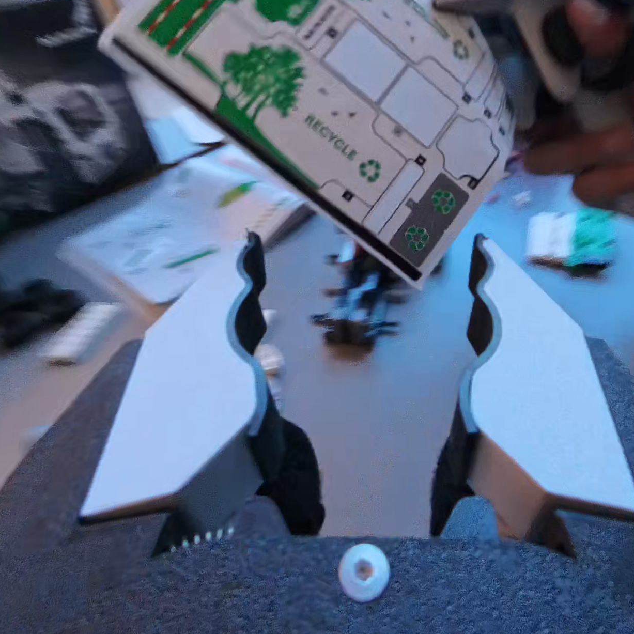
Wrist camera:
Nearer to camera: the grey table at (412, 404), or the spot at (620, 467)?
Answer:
the spot at (620, 467)
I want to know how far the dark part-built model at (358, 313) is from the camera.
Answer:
299 millimeters
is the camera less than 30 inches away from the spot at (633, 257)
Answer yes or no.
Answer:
yes
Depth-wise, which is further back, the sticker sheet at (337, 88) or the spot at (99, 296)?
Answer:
the spot at (99, 296)
